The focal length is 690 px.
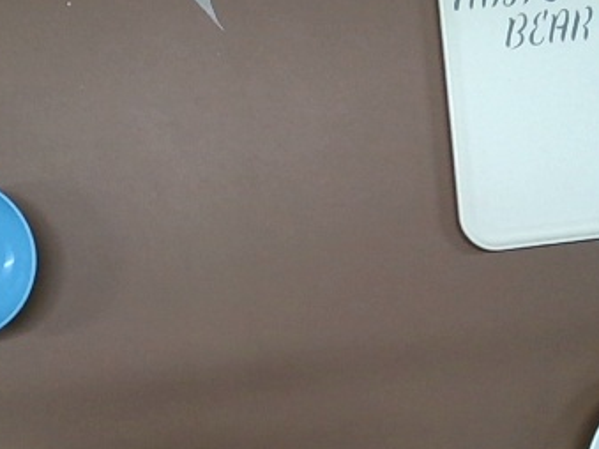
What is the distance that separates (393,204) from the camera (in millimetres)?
626

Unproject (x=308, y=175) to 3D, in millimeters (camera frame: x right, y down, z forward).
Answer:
(7, -42, 616)

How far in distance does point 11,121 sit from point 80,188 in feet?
0.270

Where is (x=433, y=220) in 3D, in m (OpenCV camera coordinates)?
(0.119, -0.003, 0.632)

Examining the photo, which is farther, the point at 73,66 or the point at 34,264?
the point at 73,66

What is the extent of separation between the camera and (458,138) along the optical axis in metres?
0.634

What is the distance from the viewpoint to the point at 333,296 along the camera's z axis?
0.617 meters

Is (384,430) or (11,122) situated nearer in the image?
(11,122)

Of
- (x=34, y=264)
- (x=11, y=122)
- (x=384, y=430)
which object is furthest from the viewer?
(x=384, y=430)

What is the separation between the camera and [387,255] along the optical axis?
0.625 metres

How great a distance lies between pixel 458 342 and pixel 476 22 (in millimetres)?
286

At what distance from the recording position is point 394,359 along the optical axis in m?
0.624

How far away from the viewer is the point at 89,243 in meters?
0.586

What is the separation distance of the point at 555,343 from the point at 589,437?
0.311 feet

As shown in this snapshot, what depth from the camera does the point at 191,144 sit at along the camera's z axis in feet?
1.971

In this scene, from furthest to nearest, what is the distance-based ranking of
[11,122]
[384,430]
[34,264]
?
[384,430], [11,122], [34,264]

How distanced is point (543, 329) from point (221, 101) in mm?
358

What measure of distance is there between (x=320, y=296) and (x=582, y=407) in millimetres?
267

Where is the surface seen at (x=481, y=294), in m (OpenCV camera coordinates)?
(0.164, 0.064, 0.637)

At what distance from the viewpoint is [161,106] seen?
0.597 metres

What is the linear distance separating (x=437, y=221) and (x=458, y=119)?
3.66 inches

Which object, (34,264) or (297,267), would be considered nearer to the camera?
(34,264)

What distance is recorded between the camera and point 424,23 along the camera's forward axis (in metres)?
0.633
